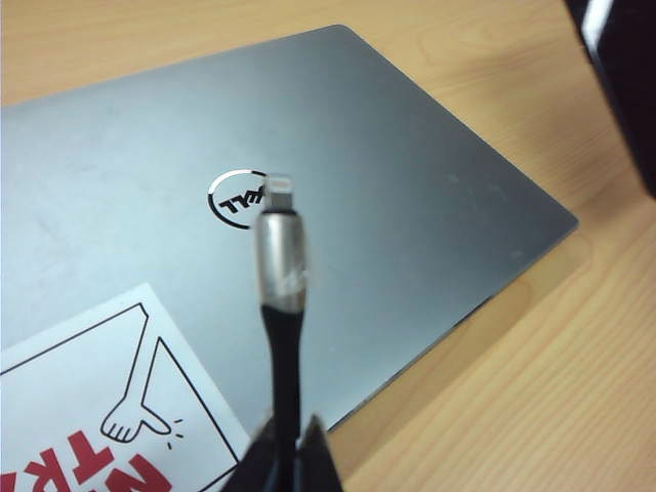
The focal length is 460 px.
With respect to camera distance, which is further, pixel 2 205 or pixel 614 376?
pixel 614 376

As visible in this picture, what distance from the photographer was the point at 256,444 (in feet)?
0.282

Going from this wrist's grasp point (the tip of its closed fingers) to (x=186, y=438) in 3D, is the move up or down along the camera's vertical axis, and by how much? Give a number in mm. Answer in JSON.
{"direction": "down", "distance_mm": 30}

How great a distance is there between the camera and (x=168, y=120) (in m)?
0.260

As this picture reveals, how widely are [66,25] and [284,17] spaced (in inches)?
6.38

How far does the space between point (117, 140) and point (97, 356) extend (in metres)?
0.119

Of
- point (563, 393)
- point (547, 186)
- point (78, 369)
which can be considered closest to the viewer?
point (78, 369)

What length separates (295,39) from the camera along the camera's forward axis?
0.333 m

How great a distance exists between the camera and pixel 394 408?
20.9 cm

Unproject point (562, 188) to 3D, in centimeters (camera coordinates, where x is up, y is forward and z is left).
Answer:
(4.1, 32.6, -15.7)

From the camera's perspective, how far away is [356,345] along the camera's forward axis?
0.664 feet

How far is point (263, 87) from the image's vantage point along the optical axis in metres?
0.294

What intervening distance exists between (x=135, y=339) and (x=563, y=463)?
19.2cm

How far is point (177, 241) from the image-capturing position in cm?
21.5

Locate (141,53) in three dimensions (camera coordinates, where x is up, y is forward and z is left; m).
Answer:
(0.134, 0.323, 0.134)

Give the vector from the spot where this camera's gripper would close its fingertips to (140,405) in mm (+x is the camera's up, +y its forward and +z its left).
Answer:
(-20, 76, 62)

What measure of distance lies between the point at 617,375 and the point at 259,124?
0.238 metres

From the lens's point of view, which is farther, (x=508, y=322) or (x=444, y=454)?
(x=508, y=322)

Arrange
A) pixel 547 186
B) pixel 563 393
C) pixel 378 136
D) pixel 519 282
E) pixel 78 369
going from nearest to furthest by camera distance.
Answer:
pixel 78 369
pixel 563 393
pixel 519 282
pixel 378 136
pixel 547 186

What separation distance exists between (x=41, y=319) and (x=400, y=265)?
0.156m

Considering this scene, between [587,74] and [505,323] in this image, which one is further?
[587,74]

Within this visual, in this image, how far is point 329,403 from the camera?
185 millimetres

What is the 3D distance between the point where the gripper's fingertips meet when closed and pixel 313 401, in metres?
0.093

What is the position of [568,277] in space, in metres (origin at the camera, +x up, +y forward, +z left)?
(-0.018, 0.277, -0.137)

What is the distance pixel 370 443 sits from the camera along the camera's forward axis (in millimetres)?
198

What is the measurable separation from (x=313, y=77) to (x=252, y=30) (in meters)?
0.095

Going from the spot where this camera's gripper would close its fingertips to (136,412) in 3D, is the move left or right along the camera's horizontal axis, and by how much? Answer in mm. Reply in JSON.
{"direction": "left", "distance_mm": 63}
